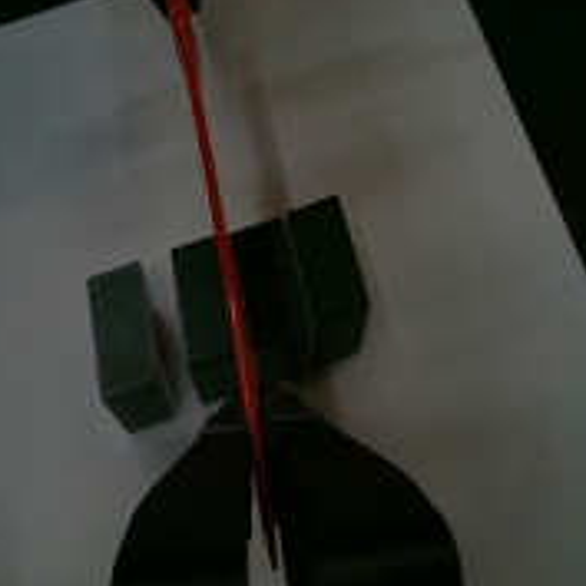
<question>Report the depth value at the surface at [365, 389]. (Unit: inches) Answer in JSON.</question>
<answer>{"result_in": 7.8}</answer>
<question>Report the depth value at the surface at [488, 226]. (Unit: inches) Answer in JSON.</question>
<answer>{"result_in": 8.6}</answer>
<question>Report the depth value at the surface at [362, 173]. (Unit: inches) Answer in JSON.</question>
<answer>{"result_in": 9.0}</answer>
<question>Report the depth value at the surface at [316, 518]. (Unit: inches) Answer in JSON.</question>
<answer>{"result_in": 3.1}</answer>
<question>Report the depth value at the surface at [206, 51]. (Unit: inches) Answer in JSON.</question>
<answer>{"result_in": 10.2}</answer>
<question>Report the depth value at the surface at [173, 177]. (Unit: inches) Answer in JSON.</question>
<answer>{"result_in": 9.2}</answer>
